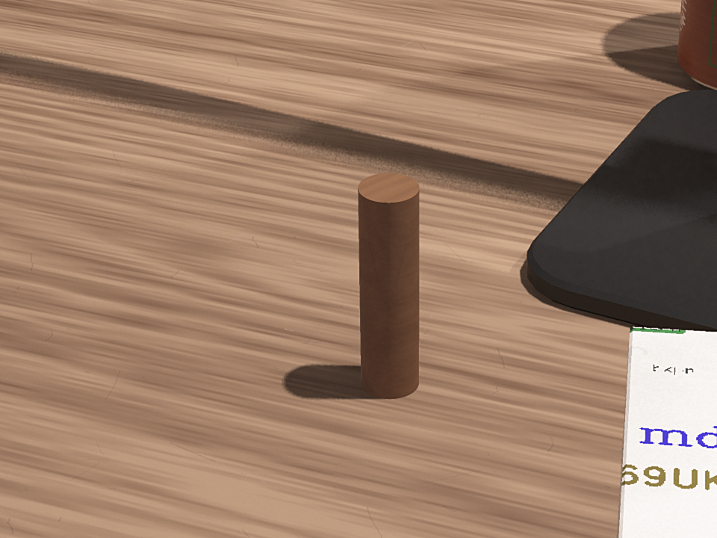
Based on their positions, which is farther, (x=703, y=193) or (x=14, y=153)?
(x=14, y=153)

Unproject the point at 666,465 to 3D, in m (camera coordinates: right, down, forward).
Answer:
(0.073, 0.047, 0.493)

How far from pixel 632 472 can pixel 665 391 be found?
0.035 m

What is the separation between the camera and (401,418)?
0.668 meters

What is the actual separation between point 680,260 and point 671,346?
19.7 cm

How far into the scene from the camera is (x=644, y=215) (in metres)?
0.758

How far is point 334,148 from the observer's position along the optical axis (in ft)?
2.714

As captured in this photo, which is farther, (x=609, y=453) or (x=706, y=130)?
(x=706, y=130)

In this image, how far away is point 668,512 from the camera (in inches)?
18.80

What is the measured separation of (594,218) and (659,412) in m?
0.251

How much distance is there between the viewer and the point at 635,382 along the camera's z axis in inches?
20.59

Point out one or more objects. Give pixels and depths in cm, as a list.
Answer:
- cylinder [389,284]: 65.4 cm

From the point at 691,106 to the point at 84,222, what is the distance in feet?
0.809

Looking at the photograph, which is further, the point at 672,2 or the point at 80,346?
the point at 672,2

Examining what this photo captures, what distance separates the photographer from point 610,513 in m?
0.624

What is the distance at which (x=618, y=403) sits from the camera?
673 millimetres

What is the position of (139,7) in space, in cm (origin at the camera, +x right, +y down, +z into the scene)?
(-10.0, -11.9, 94.8)

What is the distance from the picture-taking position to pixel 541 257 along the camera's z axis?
2.405ft
